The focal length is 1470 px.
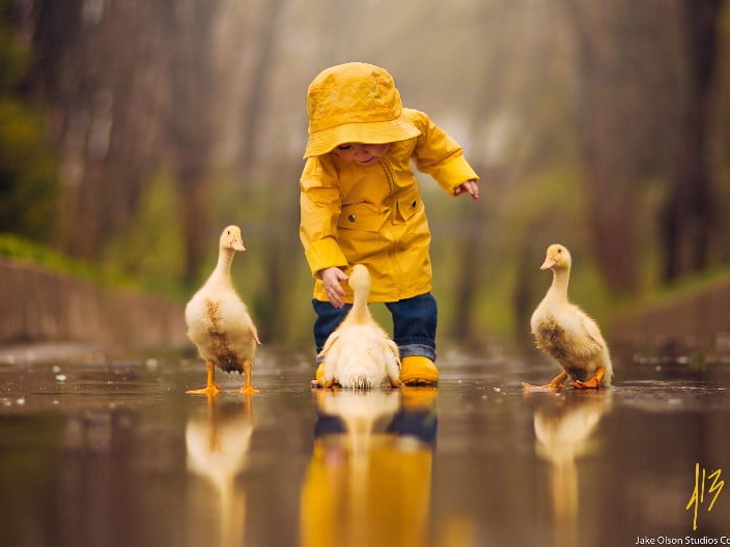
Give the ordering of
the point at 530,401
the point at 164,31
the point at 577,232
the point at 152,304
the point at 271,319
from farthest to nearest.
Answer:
the point at 577,232
the point at 271,319
the point at 164,31
the point at 152,304
the point at 530,401

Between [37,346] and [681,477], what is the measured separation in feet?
38.1

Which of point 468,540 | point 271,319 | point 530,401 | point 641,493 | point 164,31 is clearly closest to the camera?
point 468,540

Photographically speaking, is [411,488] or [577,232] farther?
[577,232]

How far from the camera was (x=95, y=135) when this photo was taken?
29676 mm

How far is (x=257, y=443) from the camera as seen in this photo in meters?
5.52

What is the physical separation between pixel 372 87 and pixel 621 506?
14.8 feet

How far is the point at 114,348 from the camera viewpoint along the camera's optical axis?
1614 centimetres

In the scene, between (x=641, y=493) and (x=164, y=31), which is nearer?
(x=641, y=493)

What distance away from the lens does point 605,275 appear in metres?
38.0

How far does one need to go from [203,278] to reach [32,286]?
25376mm

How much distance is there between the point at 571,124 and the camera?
149 ft

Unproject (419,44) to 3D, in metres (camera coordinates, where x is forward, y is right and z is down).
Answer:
(49.62, 1.84, -7.74)

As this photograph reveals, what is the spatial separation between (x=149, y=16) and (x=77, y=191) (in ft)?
15.6

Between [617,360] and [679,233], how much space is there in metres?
18.8

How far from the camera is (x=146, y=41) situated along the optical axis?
3225cm

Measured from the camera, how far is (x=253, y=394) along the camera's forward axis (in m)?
8.03

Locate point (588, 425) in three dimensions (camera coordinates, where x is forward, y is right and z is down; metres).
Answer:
(6.11, 0.93, 0.63)

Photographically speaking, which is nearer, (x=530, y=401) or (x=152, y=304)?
(x=530, y=401)

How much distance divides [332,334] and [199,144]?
2764 cm

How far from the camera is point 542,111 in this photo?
45809 millimetres

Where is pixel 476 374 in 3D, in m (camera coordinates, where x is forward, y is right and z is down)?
(10.44, 0.79, 0.72)

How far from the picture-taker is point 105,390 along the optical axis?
8.35m
